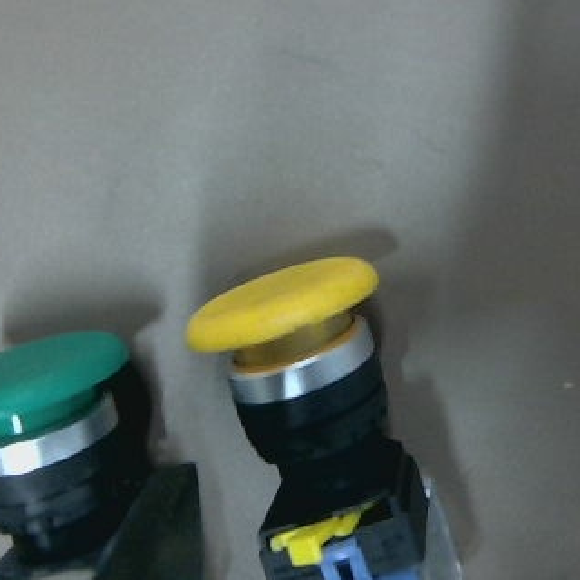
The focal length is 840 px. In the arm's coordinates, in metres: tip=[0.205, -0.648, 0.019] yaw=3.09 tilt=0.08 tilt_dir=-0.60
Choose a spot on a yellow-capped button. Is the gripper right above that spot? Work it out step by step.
Yellow-capped button: at (267, 309)
Where the gripper would land: (449, 428)
Offset right in the image ≈ -0.033 m
Offset up in the image ≈ 0.034 m
Image right, in the arm's axes = (cos(yaw), sin(yaw)) = (cos(3.09), sin(3.09)) = (-0.999, 0.052)
Image up, in the arm's axes = (-sin(yaw), cos(yaw)) = (-0.052, -0.999)
Move = offset right * image right + offset up * image up = -0.033 * (-0.999, 0.052) + 0.034 * (-0.052, -0.999) = (0.031, -0.036) m
Target = tip + move = (0.205, -0.648) + (0.031, -0.036) = (0.236, -0.684) m
Distance to move = sqrt(0.031^2 + (-0.036)^2) = 0.048 m
Lined up (within 0.02 m)? 0.048 >= 0.02, so no
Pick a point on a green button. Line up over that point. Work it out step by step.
Green button: at (26, 390)
Where the gripper would land: (449, 428)
Offset right in the image ≈ -0.078 m
Offset up in the image ≈ 0.020 m
Image right, in the arm's axes = (cos(yaw), sin(yaw)) = (cos(3.09), sin(3.09)) = (-0.999, 0.052)
Image up, in the arm's axes = (-sin(yaw), cos(yaw)) = (-0.052, -0.999)
Move = offset right * image right + offset up * image up = -0.078 * (-0.999, 0.052) + 0.020 * (-0.052, -0.999) = (0.077, -0.024) m
Target = tip + move = (0.205, -0.648) + (0.077, -0.024) = (0.282, -0.672) m
Distance to move = sqrt(0.077^2 + (-0.024)^2) = 0.081 m
Lined up before moving (within 0.02 m)? 0.081 >= 0.02, so no
